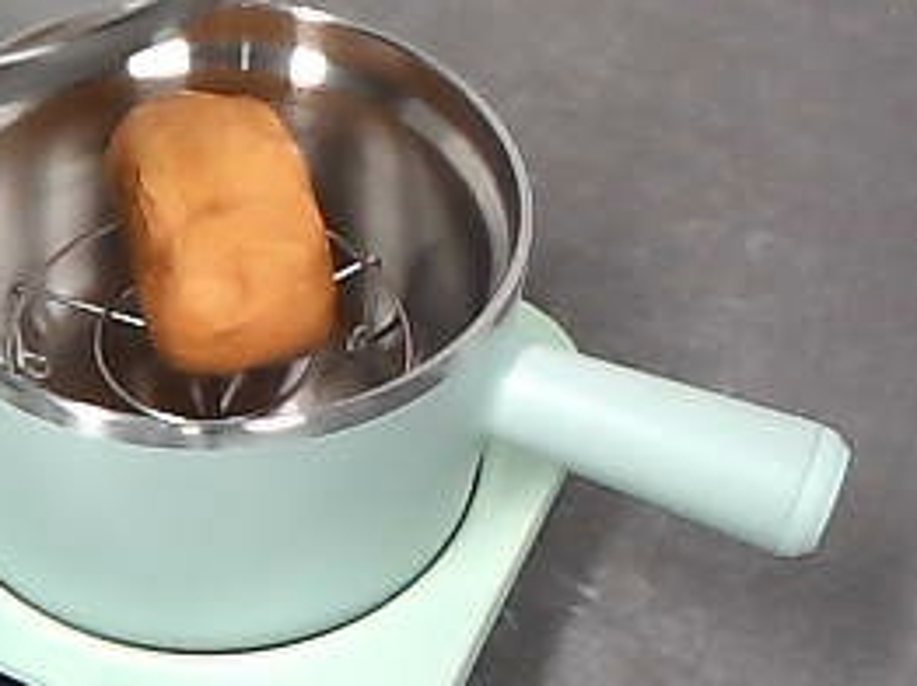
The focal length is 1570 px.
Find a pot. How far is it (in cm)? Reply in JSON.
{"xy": [162, 509], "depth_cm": 35.3}
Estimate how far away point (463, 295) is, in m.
0.393
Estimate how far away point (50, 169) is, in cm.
42.4
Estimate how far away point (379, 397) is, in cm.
33.8
